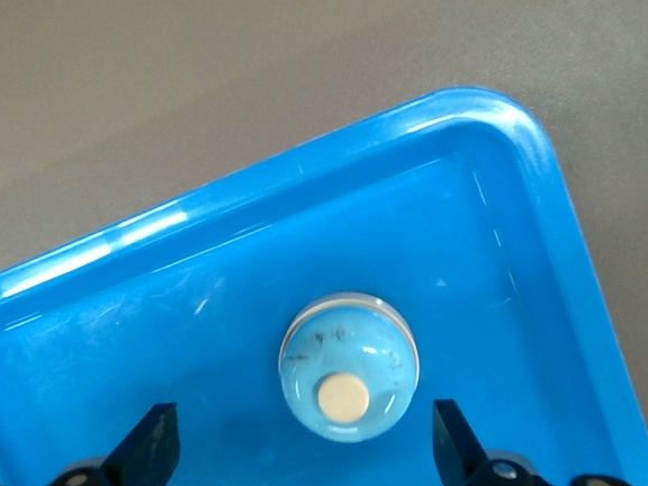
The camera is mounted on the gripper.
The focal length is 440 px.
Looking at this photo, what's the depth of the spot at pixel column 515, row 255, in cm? 19.2
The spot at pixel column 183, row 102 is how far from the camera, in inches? 8.3
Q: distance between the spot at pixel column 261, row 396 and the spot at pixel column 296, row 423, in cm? 2.2
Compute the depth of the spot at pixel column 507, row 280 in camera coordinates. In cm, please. 19.9
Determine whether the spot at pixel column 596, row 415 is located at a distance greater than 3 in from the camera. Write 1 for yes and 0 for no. 1
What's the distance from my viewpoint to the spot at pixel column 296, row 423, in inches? 8.6
